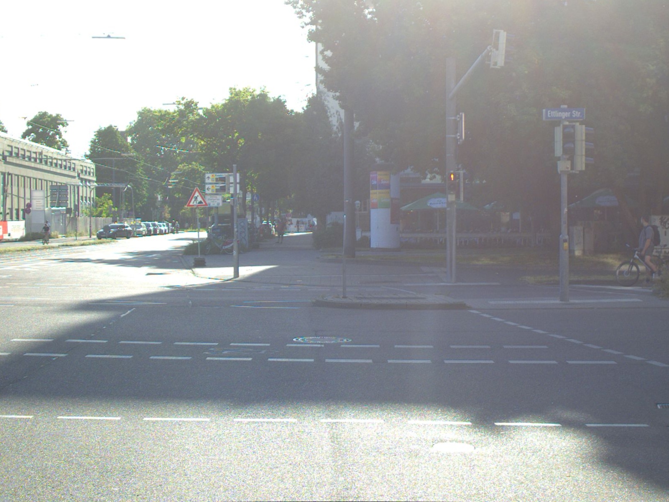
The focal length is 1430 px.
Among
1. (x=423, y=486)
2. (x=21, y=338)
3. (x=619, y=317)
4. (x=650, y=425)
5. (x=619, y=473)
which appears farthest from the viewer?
(x=619, y=317)

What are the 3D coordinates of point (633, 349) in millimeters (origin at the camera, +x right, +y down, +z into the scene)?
(3785, 1235, 18149)

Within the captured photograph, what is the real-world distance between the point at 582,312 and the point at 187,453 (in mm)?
14711

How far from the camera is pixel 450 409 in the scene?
1243cm

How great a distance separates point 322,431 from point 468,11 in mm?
39769

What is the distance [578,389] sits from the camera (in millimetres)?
14115

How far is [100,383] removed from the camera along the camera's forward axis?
14021 mm

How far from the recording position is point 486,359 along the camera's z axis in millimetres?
16801

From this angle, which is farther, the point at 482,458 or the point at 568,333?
the point at 568,333

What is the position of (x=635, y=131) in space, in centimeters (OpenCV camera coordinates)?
(941, -371, 4481)

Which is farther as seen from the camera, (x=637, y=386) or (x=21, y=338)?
(x=21, y=338)

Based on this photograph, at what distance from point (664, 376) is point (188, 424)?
6075 millimetres

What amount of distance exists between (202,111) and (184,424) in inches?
2708

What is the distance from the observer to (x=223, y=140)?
260 ft

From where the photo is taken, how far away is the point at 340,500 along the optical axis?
829 cm

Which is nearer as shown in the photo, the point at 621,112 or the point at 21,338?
the point at 21,338

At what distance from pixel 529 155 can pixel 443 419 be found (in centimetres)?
3740

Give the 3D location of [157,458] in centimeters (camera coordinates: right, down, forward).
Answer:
(-118, 137, 955)

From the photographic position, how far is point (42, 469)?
30.0 ft

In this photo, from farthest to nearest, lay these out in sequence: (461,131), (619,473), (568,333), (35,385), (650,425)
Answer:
(461,131), (568,333), (35,385), (650,425), (619,473)

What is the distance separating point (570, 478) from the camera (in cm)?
922

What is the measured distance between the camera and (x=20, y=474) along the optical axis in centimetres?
900

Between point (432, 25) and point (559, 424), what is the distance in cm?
3790
